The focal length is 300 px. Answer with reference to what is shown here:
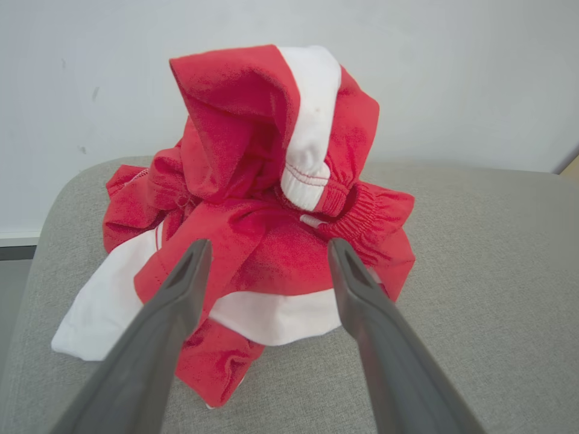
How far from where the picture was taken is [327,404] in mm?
158

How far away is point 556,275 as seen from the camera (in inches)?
10.81

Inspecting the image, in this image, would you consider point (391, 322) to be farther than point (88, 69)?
No

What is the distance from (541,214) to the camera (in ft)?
1.17

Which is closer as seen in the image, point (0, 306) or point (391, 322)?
point (391, 322)

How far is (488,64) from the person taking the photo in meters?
0.50

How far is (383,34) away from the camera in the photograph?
43.8 cm

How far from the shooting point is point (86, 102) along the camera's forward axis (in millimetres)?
403

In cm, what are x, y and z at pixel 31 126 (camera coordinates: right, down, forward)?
(-37.3, -13.1, 40.4)

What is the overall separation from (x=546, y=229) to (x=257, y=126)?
0.38 metres

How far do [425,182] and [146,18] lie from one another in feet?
1.29

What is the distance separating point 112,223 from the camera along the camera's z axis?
0.598ft

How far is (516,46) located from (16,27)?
71.7 centimetres

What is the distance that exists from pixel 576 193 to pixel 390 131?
0.964ft

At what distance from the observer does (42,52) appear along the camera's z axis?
354mm

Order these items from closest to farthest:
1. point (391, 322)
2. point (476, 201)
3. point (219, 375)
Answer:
point (391, 322), point (219, 375), point (476, 201)

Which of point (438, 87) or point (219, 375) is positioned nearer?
point (219, 375)

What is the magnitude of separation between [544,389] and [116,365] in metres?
0.25

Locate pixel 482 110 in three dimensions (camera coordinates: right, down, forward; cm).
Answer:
(36.1, -19.9, 56.3)

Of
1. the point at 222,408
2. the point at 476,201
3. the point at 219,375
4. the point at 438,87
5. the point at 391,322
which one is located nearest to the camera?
the point at 391,322

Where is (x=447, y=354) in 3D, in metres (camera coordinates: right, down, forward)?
(0.109, 0.094, 0.194)

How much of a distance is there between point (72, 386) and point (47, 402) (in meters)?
0.01

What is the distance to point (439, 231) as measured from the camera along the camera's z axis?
0.29 meters
